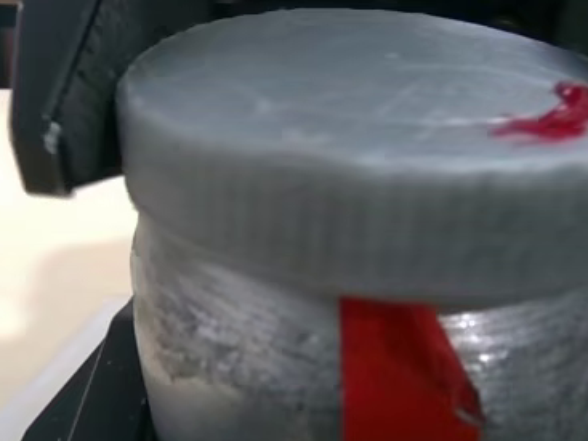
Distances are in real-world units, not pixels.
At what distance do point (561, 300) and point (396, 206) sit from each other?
0.018 m

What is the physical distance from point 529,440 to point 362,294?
0.020 m

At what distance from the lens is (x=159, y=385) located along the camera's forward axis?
5.9 cm

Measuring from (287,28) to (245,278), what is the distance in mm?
29

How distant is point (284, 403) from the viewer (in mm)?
53

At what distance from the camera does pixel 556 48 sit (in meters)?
0.068

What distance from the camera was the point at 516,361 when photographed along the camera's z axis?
5.4 cm

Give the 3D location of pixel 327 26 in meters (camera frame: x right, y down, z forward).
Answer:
(0.004, -0.021, 0.069)

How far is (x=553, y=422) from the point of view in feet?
0.182

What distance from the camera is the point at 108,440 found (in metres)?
0.060

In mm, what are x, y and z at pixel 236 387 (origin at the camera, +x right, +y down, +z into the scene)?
(-5, 15, 54)

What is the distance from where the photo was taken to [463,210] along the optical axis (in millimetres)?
51

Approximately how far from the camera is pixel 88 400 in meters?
0.064

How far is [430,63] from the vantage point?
0.210 ft

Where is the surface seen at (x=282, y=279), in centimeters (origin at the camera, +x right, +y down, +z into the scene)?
(-0.1, 0.5, 5.2)

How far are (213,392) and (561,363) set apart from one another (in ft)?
0.101

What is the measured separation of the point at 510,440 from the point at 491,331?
10 millimetres
